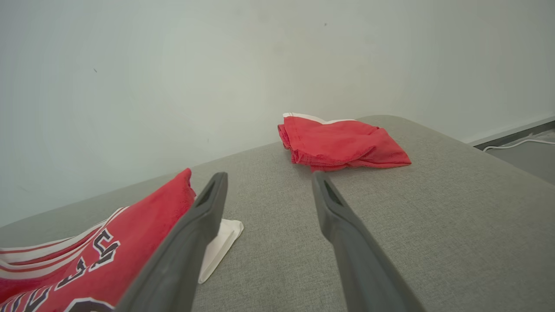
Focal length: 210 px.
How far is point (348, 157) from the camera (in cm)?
26.3
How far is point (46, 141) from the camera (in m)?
0.513
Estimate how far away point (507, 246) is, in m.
0.164
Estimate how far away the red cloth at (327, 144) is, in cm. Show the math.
True span ≈ 17.4 cm
Edges: (281, 139), (406, 153)
Apparent span = √((406 − 281)² + (153 − 139)²) = 126 px
Distance from the camera = focal length × true span ÷ apparent span = 210 × 17.4 ÷ 126 = 29.0 cm
